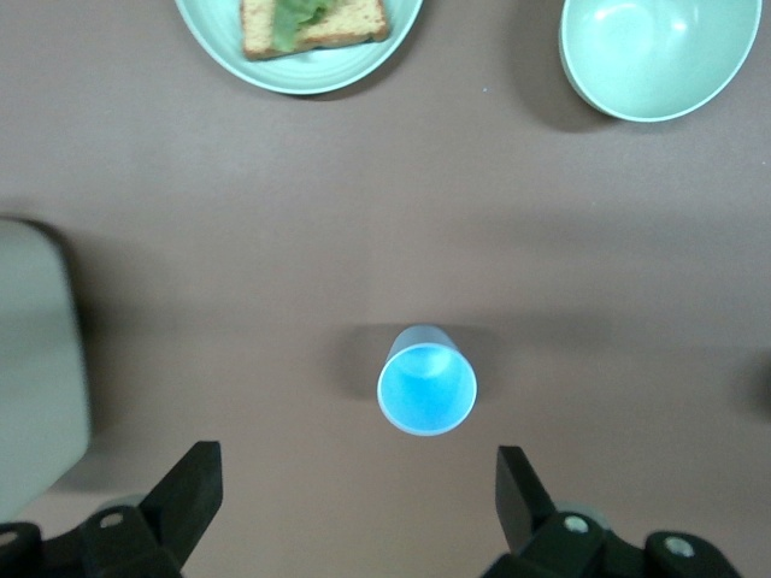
(1) Would panning the wrist camera slightly left bring the green bowl located at column 646, row 60 nearer the image centre?
Solution: No.
(2) If we cropped this photo down to only its left half, would the part of the green bowl located at column 646, row 60 still be in it?
Solution: No.
